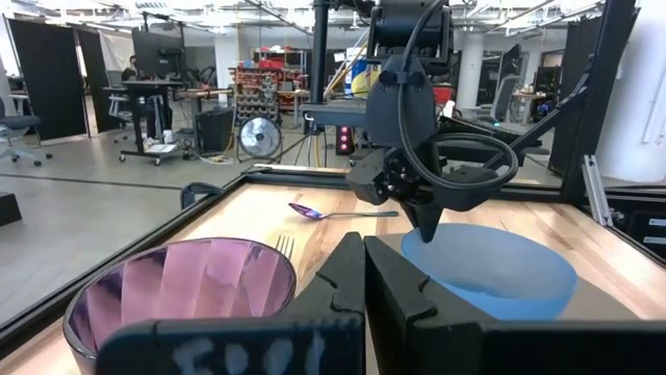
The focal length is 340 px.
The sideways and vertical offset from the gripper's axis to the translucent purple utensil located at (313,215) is 4.5 centimetres left and 15.2 centimetres down.
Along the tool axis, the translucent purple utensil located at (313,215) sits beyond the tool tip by 36.7 centimetres.
